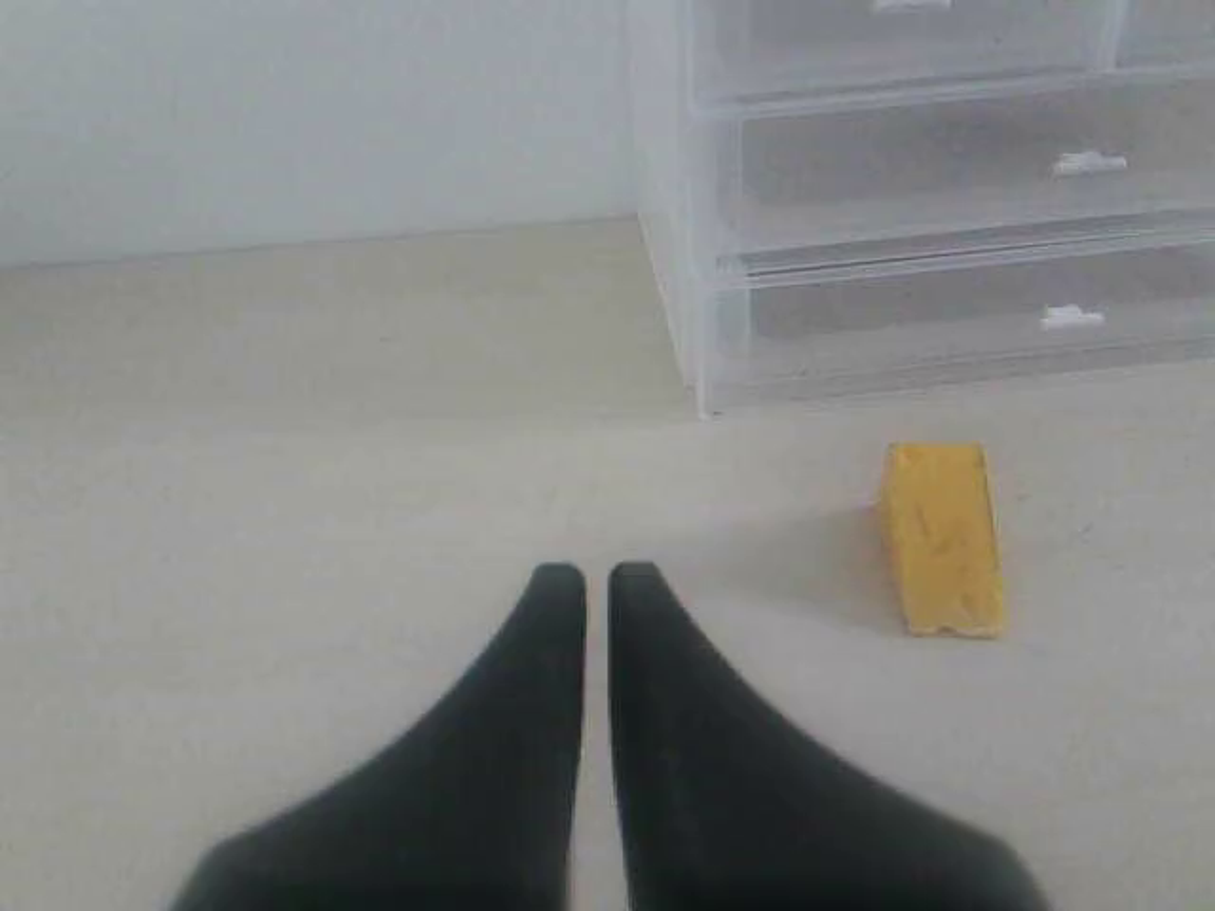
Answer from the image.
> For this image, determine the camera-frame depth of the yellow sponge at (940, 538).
approximately 35.1cm
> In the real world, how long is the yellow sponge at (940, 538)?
approximately 7.2cm
